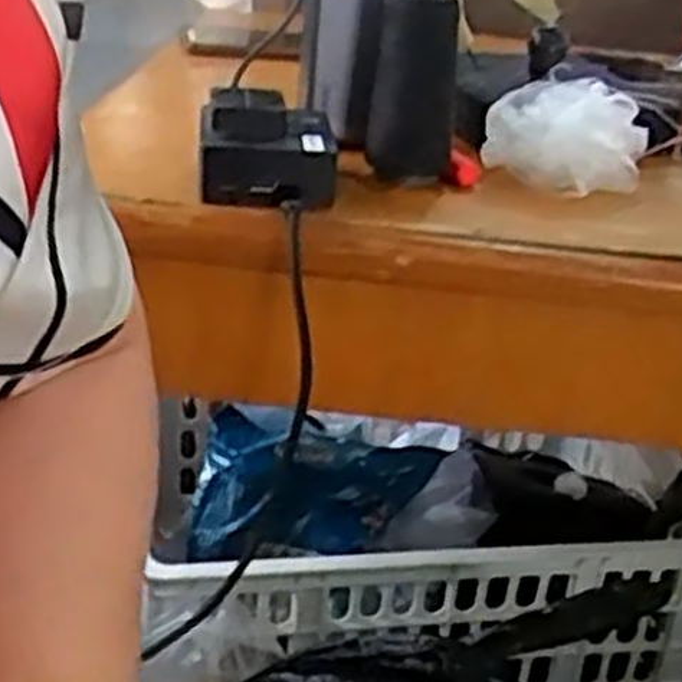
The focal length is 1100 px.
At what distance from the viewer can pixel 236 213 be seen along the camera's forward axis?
1.883 feet

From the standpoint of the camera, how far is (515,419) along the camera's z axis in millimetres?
619

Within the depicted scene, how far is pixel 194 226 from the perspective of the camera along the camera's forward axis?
583mm

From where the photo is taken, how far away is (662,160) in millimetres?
734

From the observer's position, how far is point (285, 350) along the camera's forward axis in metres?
0.606

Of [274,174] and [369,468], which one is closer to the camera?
[274,174]

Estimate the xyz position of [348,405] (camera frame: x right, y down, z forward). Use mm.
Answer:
(5, 36, 616)

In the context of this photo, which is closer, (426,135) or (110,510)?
(110,510)

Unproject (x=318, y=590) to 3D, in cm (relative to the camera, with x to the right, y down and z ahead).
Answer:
(-1.7, 19.1, 83.9)

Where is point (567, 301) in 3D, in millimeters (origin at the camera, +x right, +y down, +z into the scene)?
(120, -21, 577)

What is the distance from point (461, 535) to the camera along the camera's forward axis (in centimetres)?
90.2

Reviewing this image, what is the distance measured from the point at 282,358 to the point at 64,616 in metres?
0.294

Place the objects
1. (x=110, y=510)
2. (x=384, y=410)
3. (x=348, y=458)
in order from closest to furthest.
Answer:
(x=110, y=510) → (x=384, y=410) → (x=348, y=458)

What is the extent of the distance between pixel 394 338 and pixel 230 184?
118 millimetres

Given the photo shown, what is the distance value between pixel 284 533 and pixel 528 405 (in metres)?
0.312

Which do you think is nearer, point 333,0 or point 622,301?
point 622,301

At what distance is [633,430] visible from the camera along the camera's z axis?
608 mm

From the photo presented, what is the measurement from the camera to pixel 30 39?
229 mm

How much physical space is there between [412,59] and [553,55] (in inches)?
4.33

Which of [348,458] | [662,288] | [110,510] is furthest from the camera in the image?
[348,458]

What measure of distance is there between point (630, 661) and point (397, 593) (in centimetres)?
22.0

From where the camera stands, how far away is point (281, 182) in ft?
1.871

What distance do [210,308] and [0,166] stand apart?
1.309ft
